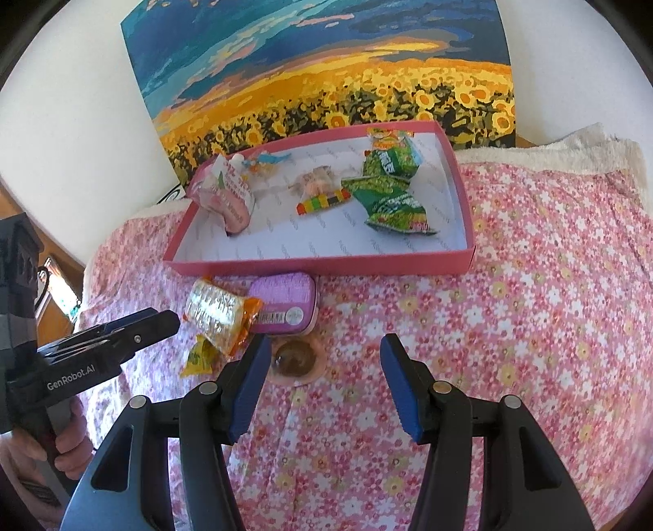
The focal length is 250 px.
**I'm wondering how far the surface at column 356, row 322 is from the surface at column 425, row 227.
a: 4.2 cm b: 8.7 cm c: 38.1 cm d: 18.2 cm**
b

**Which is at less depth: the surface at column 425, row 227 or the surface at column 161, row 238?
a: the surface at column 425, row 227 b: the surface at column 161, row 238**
a

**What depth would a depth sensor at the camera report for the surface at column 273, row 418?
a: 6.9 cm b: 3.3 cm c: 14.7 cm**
c

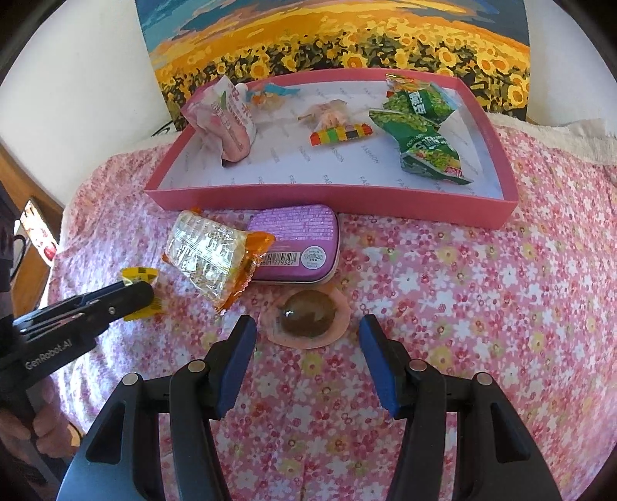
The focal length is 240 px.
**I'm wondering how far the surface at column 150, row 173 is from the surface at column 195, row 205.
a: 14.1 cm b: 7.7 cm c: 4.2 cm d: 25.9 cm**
a

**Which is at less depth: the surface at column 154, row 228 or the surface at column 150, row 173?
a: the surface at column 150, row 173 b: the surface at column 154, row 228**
b

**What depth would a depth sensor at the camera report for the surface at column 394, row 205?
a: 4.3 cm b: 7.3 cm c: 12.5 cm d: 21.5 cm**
c

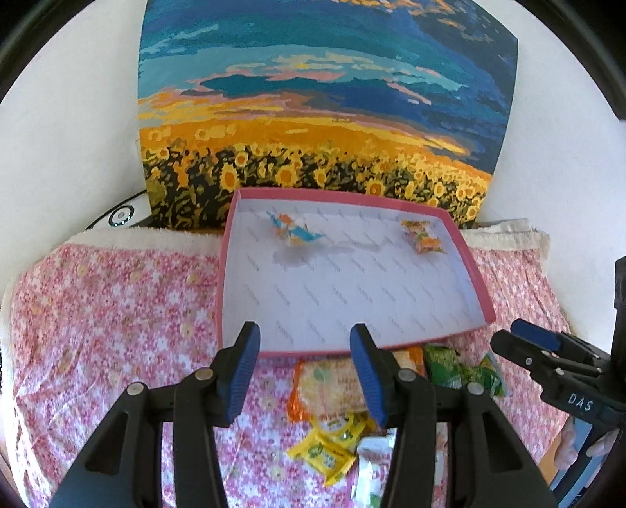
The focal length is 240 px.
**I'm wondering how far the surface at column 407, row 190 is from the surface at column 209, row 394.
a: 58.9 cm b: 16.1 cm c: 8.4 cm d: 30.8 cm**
d

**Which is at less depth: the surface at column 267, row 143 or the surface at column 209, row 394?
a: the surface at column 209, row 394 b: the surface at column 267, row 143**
a

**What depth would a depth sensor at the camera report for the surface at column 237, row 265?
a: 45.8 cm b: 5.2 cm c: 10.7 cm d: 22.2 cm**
d

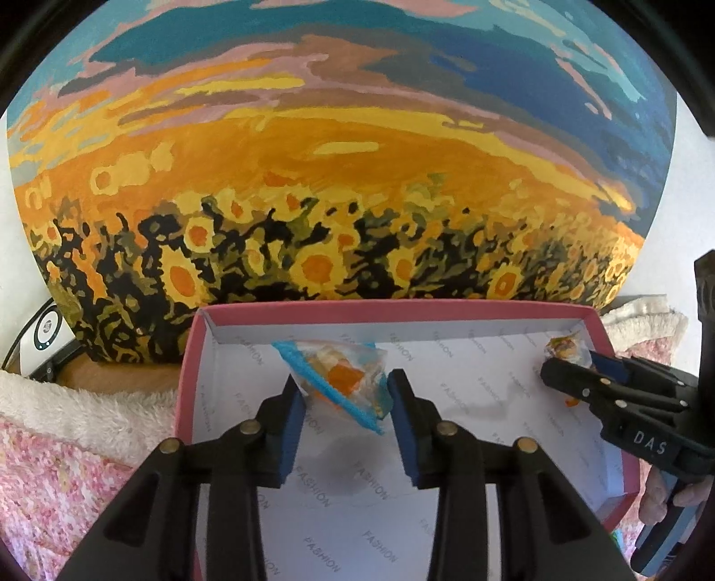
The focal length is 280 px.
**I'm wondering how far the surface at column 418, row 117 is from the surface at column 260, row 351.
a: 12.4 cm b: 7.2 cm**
a

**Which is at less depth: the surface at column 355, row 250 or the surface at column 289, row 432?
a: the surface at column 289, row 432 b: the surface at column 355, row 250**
a

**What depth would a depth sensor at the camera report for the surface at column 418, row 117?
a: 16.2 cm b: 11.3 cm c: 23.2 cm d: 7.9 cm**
d

